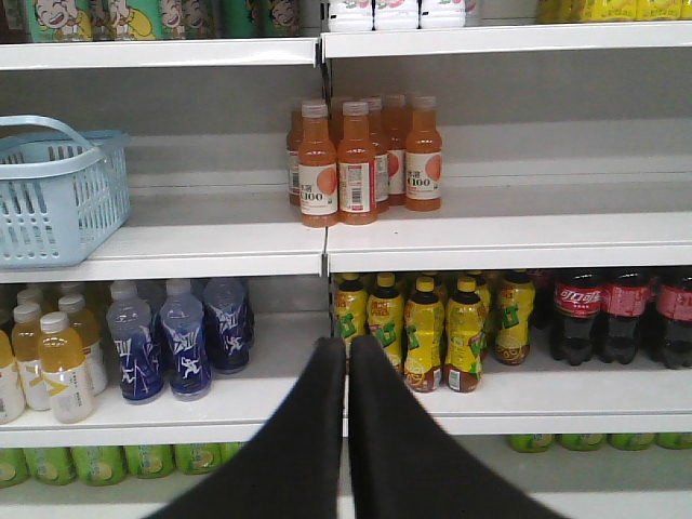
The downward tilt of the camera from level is 24 degrees.
